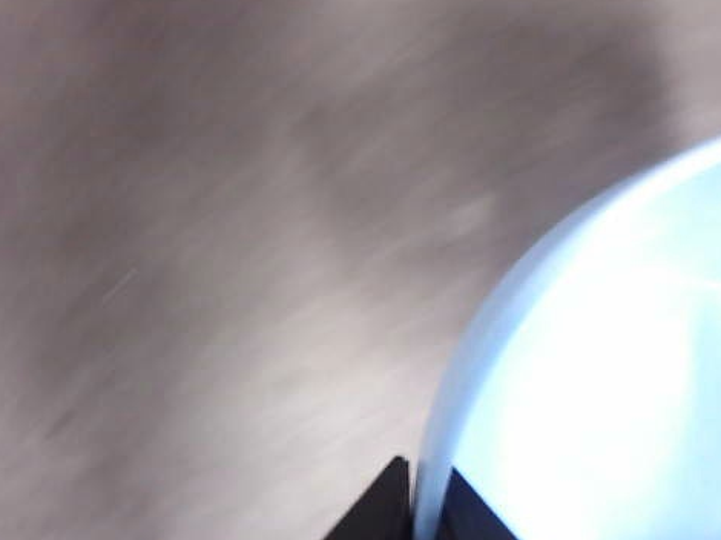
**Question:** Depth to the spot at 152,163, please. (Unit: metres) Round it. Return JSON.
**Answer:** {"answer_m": 0.23}

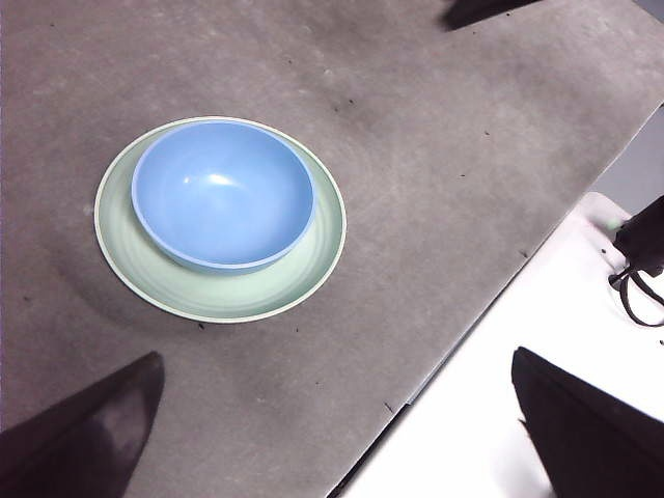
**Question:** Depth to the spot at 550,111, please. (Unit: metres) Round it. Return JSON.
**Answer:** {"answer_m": 0.60}

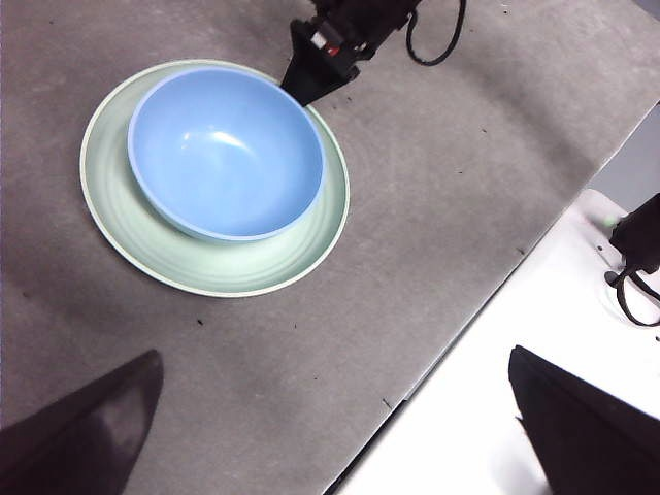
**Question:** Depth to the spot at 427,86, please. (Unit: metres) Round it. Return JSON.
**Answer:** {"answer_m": 0.56}

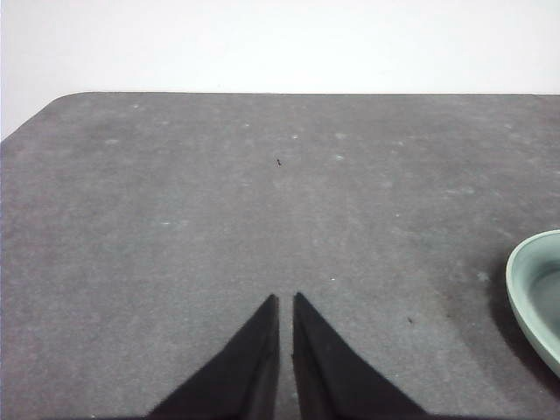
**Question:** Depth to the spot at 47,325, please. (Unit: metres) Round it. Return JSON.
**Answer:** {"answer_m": 0.26}

